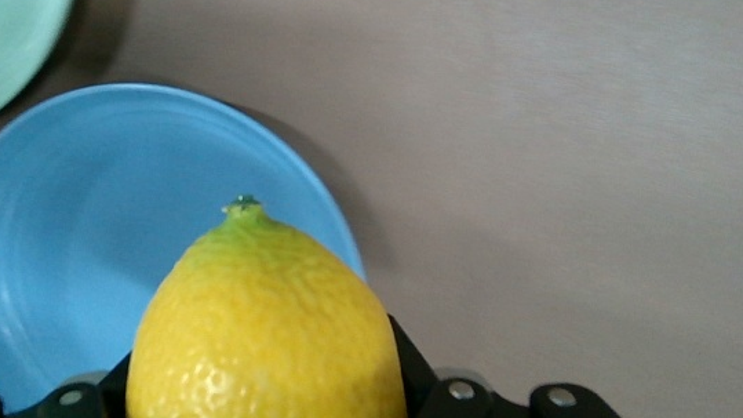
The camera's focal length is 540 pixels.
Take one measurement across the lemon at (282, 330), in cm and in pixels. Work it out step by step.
Real span ≈ 5.4 cm
Edge pixels: (138, 330), (390, 330)
Span in pixels = 390 − 138 = 252 px
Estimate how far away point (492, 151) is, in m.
0.234
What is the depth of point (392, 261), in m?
0.248
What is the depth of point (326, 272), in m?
0.114
